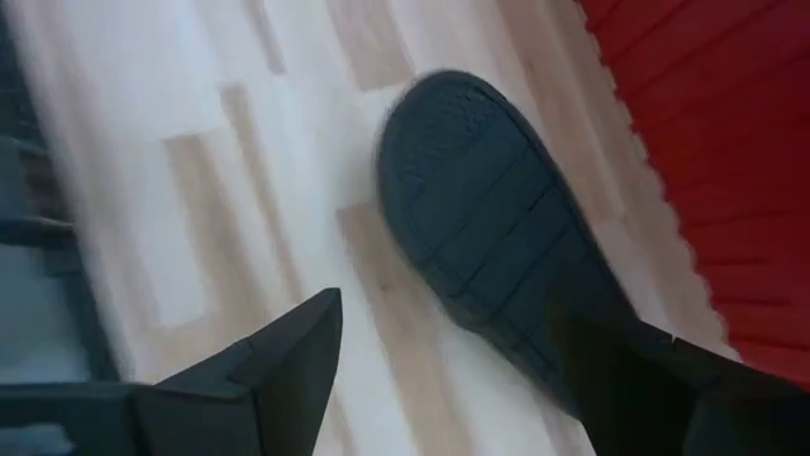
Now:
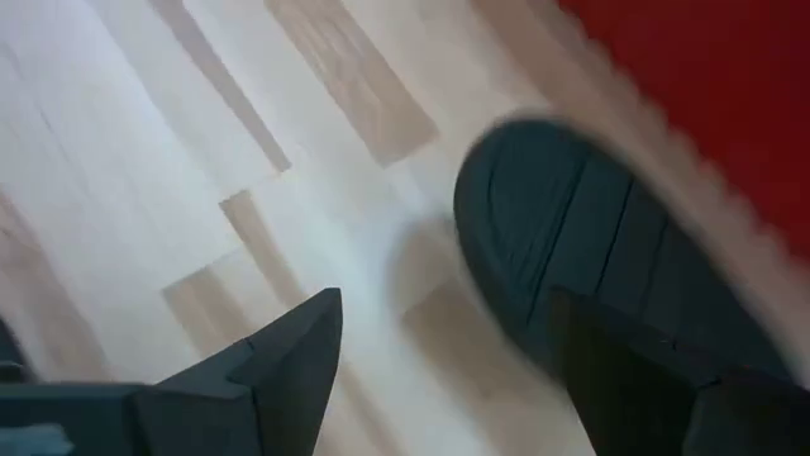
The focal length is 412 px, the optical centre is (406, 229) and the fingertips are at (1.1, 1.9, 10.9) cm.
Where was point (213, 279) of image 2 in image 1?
[200, 142]
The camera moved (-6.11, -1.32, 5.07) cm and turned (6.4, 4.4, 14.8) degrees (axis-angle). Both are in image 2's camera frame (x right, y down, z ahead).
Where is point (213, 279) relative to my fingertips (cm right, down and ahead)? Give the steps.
Same point in image 1: (200, 142)
Lens distortion: small
Without the rotation = (200, 142) rotated by (-6.4, -4.4, -14.8) degrees = (151, 247)
Parallax in x = 151 - 213 = -62 px
Pixels from centre = 151 - 406 = -255 px
Depth = (focal length * move right - pixels from centre * move ahead) / parallax = (412 * (-6.11) - (-255) * 5.07) / (-62) = (-2517.32 - (-1292.85)) / (-62) = -1224.47 / (-62) = 19.7 cm
Right of the camera = (x - centre x) * depth / focal length = (213 - 406) * 19.7 / 412 = -9.2 cm
Down from the camera = (y - centre y) * depth / focal length = (279 - 229) * 19.7 / 412 = 2.4 cm
Offset = (right, down, depth) - fingertips = (-9.2, 2.4, 19.7) - (1.1, 1.9, 10.9) = (-10.3, 0.5, 8.8) cm
Would the fingertips close on that exact spot? no
